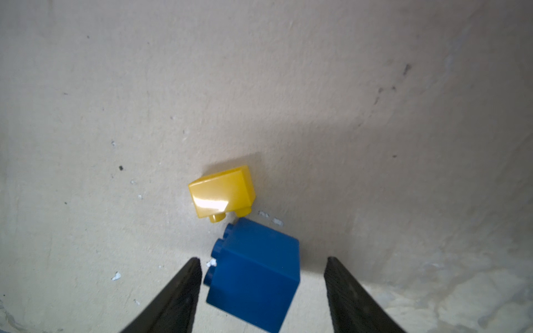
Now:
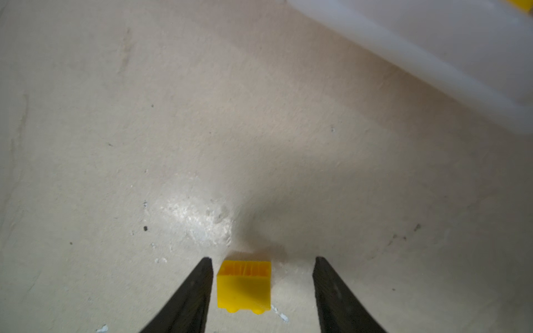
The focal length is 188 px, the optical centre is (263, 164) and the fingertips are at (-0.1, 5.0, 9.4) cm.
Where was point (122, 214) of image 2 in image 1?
[97, 161]
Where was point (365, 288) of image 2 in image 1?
[360, 164]
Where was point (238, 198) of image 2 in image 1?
[196, 105]
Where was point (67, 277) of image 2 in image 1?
[73, 235]
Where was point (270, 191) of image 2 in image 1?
[226, 85]
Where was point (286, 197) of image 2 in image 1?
[245, 86]
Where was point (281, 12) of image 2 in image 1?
out of view
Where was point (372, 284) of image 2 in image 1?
[366, 157]
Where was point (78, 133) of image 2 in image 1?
[36, 93]
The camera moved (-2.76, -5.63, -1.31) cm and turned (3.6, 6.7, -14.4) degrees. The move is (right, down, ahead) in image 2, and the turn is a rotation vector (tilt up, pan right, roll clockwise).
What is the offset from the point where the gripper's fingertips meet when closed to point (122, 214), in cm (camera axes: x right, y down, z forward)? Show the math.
Same point in image 1: (97, 161)
Lens distortion: small
With the camera's turn undone = (97, 161) rotated by (-3.6, -6.7, 14.4) degrees = (60, 124)
Shift in y = 124 - 214 = -90 px
Pixels from centre = 124 - 164 = -40 px
Depth = (focal length * move down - pixels from centre * move ahead) / shift = (188 * (-5.63) - (-40) * (-1.31)) / (-90) = (-1058.44 - 52.4) / (-90) = -1110.84 / (-90) = 12.3 cm
Right of the camera ≈ -9.3 cm
Down from the camera ≈ 3.1 cm
From the fingertips = (right, down, depth) - fingertips = (-9.3, 3.1, 12.3) - (-0.1, 5.0, 9.4) = (-9.2, -1.9, 2.9) cm
Between the fingers? no
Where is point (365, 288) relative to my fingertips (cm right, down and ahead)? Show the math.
Same point in image 1: (360, 164)
Lens distortion: small
With the camera's turn undone = (360, 164) rotated by (-3.6, -6.7, 14.4) degrees = (330, 196)
Shift in y = 196 - 288 = -92 px
Pixels from centre = 196 - 164 = 32 px
Depth = (focal length * move down - pixels from centre * move ahead) / shift = (188 * (-5.63) - 32 * (-1.31)) / (-92) = (-1058.44 - (-41.92)) / (-92) = -1016.52 / (-92) = 11.0 cm
Right of the camera ≈ 6.0 cm
Down from the camera ≈ 6.8 cm
From the fingertips = (right, down, depth) - fingertips = (6.0, 6.8, 11.0) - (-0.1, 5.0, 9.4) = (6.1, 1.8, 1.6) cm
Between the fingers? no
